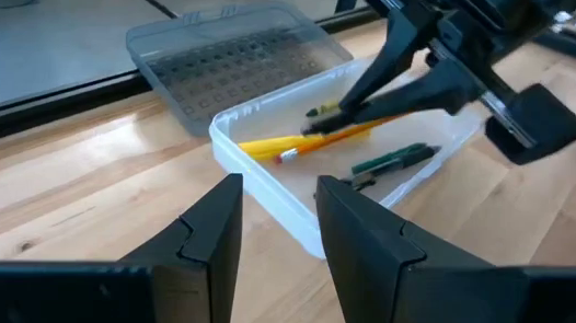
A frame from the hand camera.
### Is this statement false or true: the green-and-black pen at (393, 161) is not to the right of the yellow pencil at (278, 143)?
false

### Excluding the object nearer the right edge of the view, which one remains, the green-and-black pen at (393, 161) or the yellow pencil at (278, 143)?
the yellow pencil

